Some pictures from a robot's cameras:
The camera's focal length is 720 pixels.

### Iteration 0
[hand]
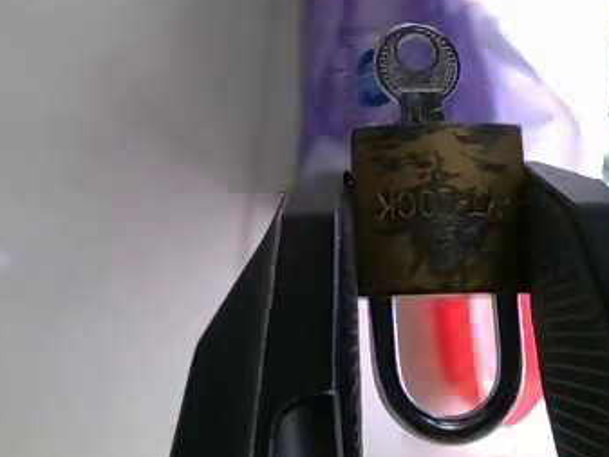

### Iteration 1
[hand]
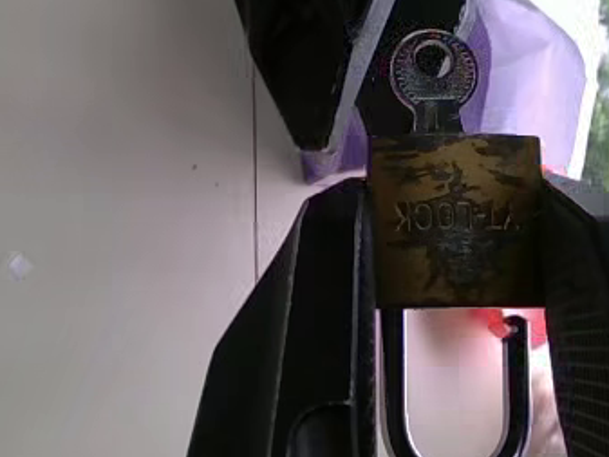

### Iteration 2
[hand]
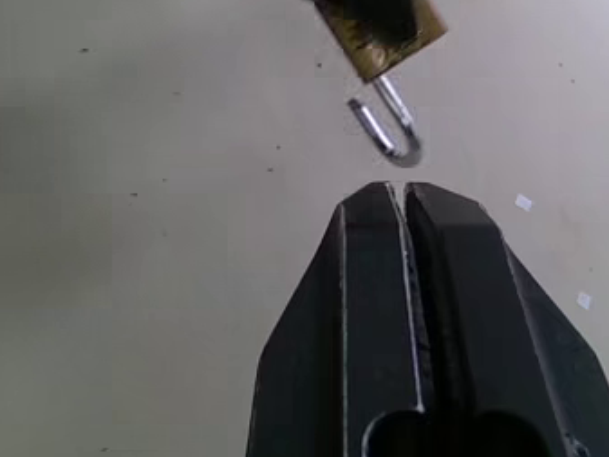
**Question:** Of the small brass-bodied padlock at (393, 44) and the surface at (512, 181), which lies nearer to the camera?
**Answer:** the small brass-bodied padlock at (393, 44)

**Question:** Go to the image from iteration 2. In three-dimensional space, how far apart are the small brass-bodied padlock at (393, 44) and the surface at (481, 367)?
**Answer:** 8.9 centimeters

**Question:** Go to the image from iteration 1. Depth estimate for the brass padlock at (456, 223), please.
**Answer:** 9.4 centimeters

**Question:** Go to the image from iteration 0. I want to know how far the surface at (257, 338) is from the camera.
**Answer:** 6.7 centimeters

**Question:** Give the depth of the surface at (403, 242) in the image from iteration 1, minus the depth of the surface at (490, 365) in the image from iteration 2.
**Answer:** 3.3 centimeters

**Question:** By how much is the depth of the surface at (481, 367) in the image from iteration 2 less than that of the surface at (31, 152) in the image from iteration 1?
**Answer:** 14.6 centimeters

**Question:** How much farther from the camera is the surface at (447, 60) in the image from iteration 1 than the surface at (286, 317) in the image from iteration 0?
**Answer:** 3.2 centimeters

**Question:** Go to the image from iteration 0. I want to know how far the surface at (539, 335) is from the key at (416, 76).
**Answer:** 4.1 centimeters

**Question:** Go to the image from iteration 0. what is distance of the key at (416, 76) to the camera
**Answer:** 10.5 centimeters

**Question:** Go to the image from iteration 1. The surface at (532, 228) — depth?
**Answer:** 9.4 centimeters

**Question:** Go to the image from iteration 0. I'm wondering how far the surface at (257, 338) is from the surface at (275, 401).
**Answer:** 0.7 centimeters

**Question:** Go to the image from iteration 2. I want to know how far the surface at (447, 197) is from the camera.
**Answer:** 8.5 centimeters

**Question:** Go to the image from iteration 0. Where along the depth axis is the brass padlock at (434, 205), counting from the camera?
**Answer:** 9.4 centimeters

